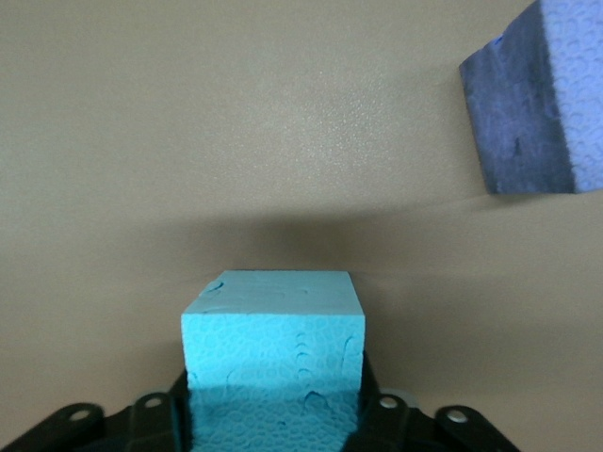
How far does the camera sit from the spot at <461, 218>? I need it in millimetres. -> ~169 millimetres.
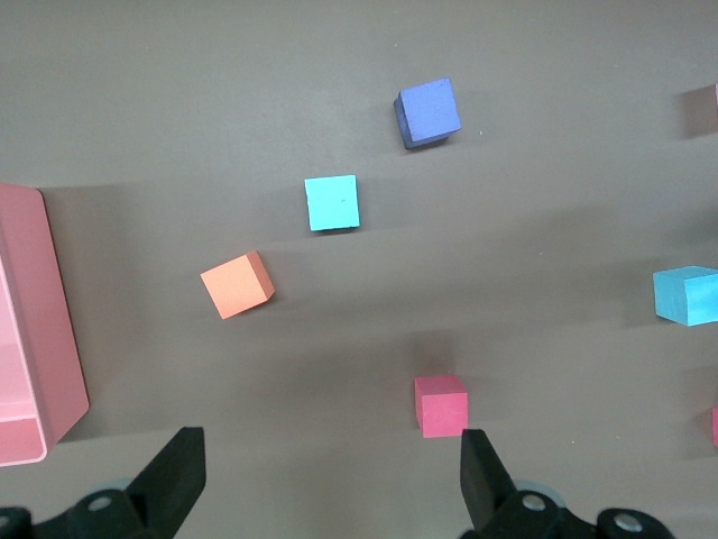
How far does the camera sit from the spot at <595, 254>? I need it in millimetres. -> ~589 millimetres.
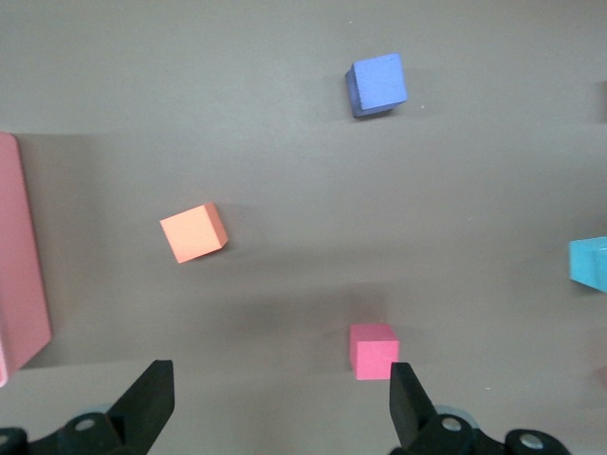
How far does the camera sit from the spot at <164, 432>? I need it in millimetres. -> ~577 millimetres.
